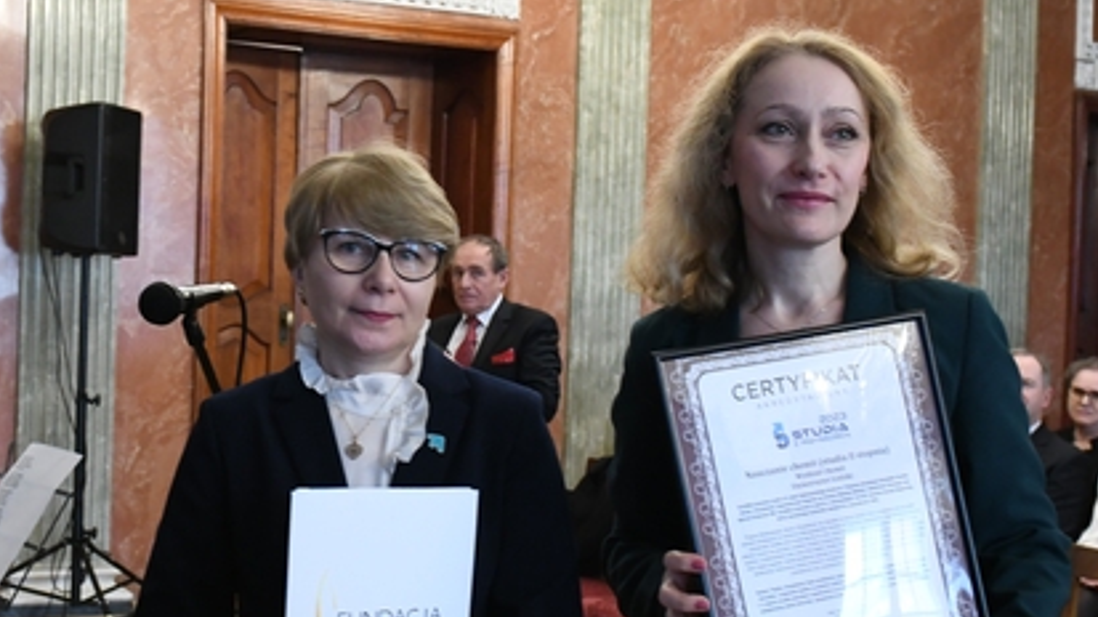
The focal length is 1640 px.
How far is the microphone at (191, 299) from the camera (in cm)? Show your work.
Edge pixels: (138, 296), (240, 296)
Actual size across the line of sight ≈ 19.3 cm
Size in the image = 240 - 138 = 102 px
Depth = focal length · actual size / size in the image = 1640 · 19.3 / 102 = 310.3 cm
